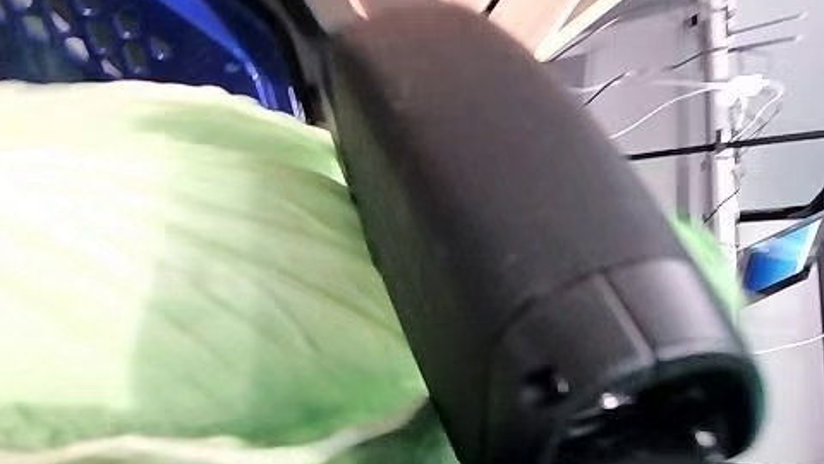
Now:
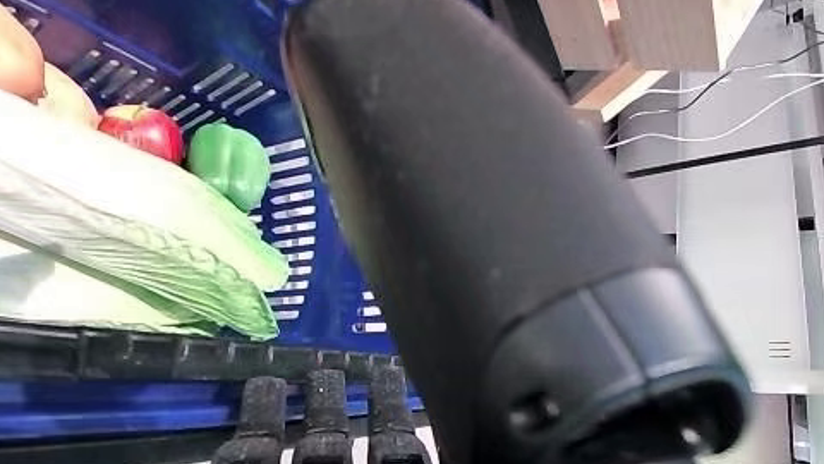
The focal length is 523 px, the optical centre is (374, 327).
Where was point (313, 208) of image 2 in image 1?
hidden
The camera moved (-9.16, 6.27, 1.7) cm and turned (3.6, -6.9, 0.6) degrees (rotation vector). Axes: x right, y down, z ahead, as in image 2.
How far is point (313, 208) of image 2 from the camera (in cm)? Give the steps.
Match in image 1: hidden, so can't triangulate
Estimated depth ≈ 41.9 cm
